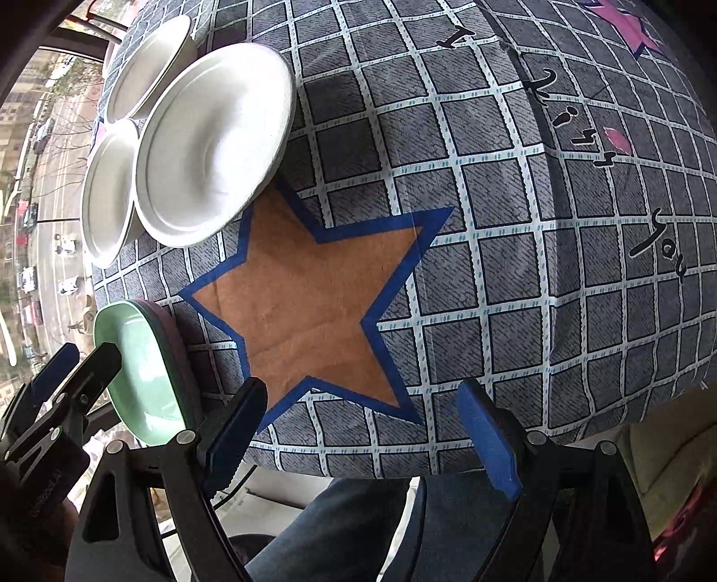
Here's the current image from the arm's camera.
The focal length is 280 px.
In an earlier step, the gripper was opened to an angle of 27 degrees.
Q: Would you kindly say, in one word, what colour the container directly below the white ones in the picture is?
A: Green
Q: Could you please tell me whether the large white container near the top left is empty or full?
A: The large white container is empty.
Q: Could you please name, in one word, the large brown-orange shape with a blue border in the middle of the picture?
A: Star
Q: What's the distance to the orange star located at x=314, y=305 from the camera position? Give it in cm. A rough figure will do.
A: It's 17 cm away.
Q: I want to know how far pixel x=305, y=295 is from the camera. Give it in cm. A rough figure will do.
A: Somewhere near 17 cm.
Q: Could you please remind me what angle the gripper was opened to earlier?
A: The gripper was opened to an angle of 27 degrees.
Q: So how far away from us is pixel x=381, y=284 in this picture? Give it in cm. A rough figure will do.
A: Pixel x=381, y=284 sits about 16 cm away.
